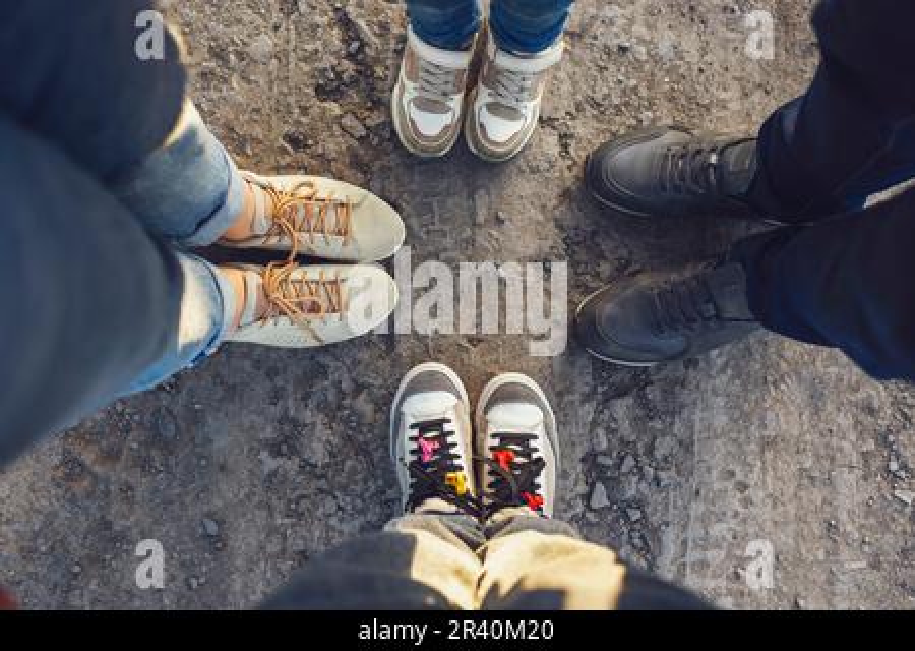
Could you tell me whether the pair of white sneakers @ column 316, row 285 would fit into a gap 0.11 m wide? (Y/N) N.
Tell me the width of the black and white sneaker @ column 434, row 442 in the real world. Tell me briefly. 0.10 m, roughly.
Distance from the black and white sneaker @ column 434, row 442 to the pair of white sneakers @ column 316, row 285? Tell me briefly. Approximately 0.24 m.
Tell me the width of the black leather shoe @ column 665, row 316 in the real world. Tell me briefly. The black leather shoe @ column 665, row 316: about 0.11 m.
